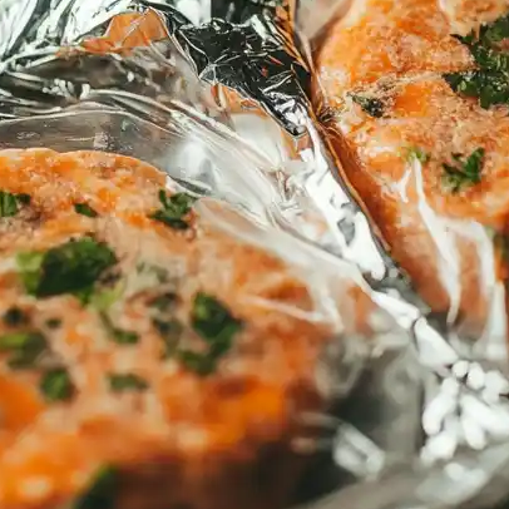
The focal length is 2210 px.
dist the green herb flake located at 65,268 to the chopped parsley located at 507,54	85 mm.
the salmon fillet located at 24,355 z distance from camera	320 mm.
the green herb flake located at 65,268 size along longest axis	15 mm.
true width of the green herb flake located at 65,268	10 mm.
camera range to the chopped parsley located at 507,54	362 mm.
